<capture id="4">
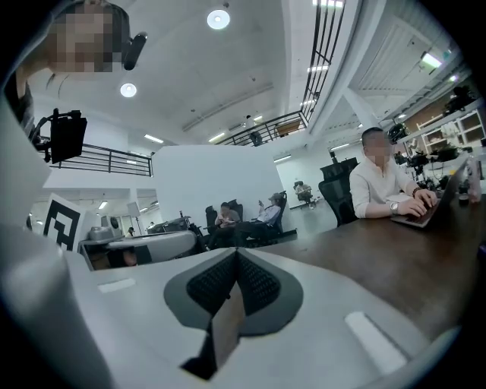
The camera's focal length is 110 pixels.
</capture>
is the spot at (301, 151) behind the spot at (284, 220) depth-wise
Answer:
Yes.
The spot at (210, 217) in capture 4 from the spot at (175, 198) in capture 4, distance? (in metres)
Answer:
The vector from the spot at (210, 217) in capture 4 to the spot at (175, 198) in capture 4 has a length of 1.21 metres.
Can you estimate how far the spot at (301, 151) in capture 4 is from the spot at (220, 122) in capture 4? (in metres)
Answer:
In the real scene, the spot at (220, 122) in capture 4 and the spot at (301, 151) in capture 4 are separated by 4.56 metres, point to point.
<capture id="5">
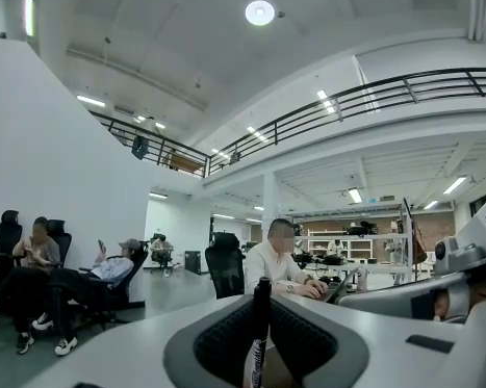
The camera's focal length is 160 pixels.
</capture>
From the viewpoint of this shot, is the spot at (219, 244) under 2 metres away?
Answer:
Yes.
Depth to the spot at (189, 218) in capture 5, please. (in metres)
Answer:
The spot at (189, 218) in capture 5 sits 5.08 metres from the camera.
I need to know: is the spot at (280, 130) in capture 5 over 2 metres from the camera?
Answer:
Yes.
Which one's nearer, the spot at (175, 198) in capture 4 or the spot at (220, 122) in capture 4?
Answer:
When the spot at (175, 198) in capture 4 and the spot at (220, 122) in capture 4 are compared by distance to the camera, the closer is the spot at (175, 198) in capture 4.
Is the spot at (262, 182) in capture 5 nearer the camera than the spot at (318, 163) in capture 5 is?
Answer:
No.
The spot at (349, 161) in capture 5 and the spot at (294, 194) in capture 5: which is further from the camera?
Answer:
Of the spot at (349, 161) in capture 5 and the spot at (294, 194) in capture 5, the more remote from the camera is the spot at (294, 194) in capture 5.
